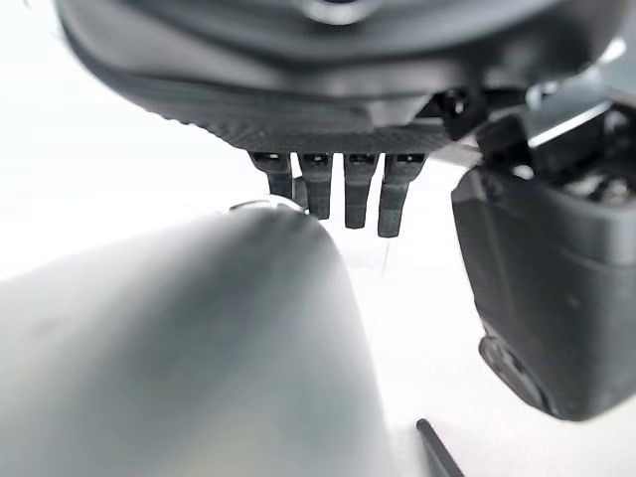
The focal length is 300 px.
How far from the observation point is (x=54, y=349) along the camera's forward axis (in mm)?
114

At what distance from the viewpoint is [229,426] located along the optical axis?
0.293ft

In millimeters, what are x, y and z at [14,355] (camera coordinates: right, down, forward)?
(-125, 43, 117)

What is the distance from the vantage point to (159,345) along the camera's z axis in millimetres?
108

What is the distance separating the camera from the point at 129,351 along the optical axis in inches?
4.21

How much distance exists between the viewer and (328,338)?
10.2 centimetres

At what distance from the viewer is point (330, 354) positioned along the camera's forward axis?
0.326 ft

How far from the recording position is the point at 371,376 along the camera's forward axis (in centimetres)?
13.4

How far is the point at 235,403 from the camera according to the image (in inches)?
3.69

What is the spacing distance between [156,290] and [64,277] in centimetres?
10.1

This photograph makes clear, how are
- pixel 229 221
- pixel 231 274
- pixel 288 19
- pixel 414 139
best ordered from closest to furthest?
pixel 288 19
pixel 414 139
pixel 231 274
pixel 229 221

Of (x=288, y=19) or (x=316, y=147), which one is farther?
(x=316, y=147)

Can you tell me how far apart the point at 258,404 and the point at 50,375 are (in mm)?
73

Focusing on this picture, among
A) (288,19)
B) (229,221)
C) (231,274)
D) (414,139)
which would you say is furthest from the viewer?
(229,221)

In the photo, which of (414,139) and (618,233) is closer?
(618,233)

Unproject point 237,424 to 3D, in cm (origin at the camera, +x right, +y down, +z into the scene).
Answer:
(-2.8, 5.3, 9.0)

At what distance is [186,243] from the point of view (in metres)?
0.120

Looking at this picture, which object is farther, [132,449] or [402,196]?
[402,196]

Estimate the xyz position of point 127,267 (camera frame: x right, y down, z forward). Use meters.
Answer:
(-0.085, 0.008, 0.126)

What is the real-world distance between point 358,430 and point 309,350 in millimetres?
36

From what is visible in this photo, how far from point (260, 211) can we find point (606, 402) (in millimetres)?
183

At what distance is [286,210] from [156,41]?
14.9 cm

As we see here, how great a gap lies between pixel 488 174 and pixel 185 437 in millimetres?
102
